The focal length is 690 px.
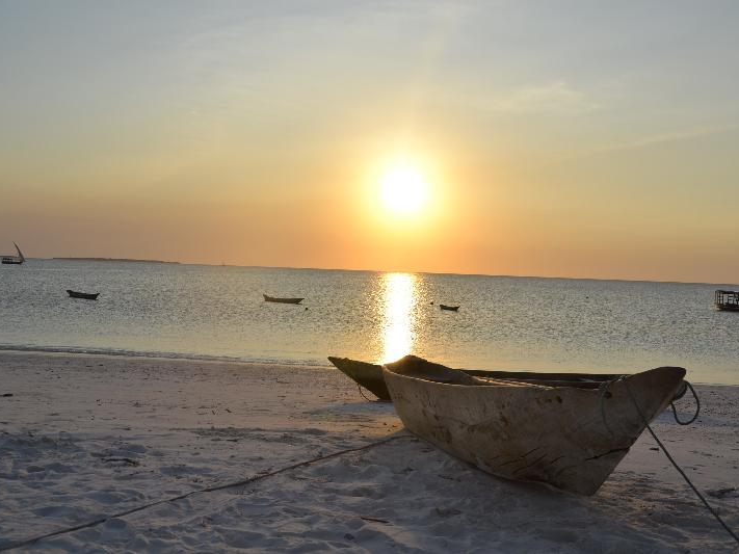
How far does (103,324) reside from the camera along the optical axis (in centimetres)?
3418

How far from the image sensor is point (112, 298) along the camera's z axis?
5978 cm

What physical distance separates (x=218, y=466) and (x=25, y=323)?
2911cm

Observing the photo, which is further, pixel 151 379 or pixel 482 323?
pixel 482 323

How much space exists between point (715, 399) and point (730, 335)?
33497 millimetres

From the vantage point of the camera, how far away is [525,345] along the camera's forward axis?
32949 mm

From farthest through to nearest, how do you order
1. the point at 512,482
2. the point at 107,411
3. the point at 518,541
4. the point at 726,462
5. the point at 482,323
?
the point at 482,323, the point at 107,411, the point at 726,462, the point at 512,482, the point at 518,541

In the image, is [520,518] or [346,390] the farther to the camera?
[346,390]

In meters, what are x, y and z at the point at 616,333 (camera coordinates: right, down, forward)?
(15.60, 3.55, 43.61)

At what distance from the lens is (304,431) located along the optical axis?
925 cm

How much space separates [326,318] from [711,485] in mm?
40412

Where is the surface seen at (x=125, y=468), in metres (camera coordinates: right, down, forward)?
(-2.43, 1.90, 6.93)

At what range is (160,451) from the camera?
7.66 m

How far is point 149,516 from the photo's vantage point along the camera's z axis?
5637mm

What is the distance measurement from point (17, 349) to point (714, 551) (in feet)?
66.9

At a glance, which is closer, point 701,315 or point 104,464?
point 104,464

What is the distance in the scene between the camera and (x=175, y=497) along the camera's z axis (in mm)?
6113

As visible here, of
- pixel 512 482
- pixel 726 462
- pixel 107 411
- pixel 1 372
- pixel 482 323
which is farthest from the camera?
pixel 482 323

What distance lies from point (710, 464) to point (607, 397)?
4070 mm

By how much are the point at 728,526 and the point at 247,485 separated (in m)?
4.32

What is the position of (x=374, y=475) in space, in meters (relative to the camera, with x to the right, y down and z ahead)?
(0.05, 2.03, 7.09)

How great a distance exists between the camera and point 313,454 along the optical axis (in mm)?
7843

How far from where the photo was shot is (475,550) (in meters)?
5.21
